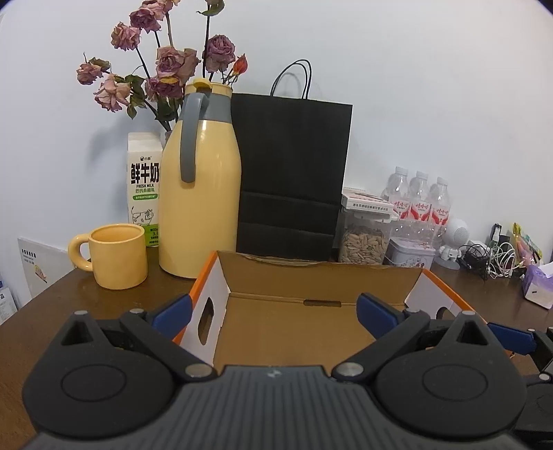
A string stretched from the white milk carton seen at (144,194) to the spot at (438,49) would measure 32.3 inches.
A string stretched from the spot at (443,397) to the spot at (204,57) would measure 19.6 inches.
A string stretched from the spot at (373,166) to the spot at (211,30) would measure 21.2 inches.
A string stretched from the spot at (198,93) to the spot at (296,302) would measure 12.7 inches.
